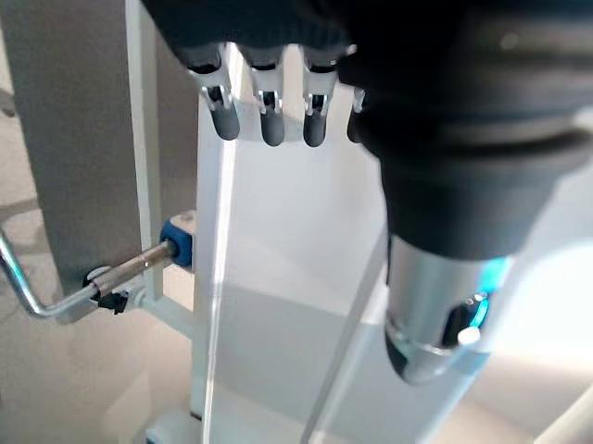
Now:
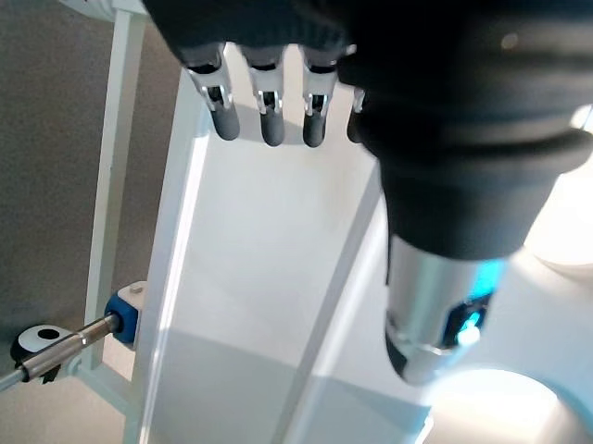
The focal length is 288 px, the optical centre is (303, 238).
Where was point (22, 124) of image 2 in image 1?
[51, 70]
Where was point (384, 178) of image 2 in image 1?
on the gripper
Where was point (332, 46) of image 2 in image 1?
on the gripper
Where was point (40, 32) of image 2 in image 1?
out of view
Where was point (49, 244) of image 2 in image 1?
[98, 192]
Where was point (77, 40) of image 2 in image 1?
out of view
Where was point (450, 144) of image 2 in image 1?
on the gripper
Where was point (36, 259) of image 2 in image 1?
[89, 207]
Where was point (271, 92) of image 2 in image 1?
on the gripper
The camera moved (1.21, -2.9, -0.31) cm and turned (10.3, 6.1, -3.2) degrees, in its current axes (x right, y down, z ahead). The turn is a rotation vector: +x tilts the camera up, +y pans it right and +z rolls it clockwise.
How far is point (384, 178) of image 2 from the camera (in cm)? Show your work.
In image 1: it moves with the camera, so can't triangulate
Estimated depth ≈ 6.5 cm
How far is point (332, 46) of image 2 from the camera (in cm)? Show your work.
In image 1: it moves with the camera, so can't triangulate
Estimated depth ≈ 7.1 cm
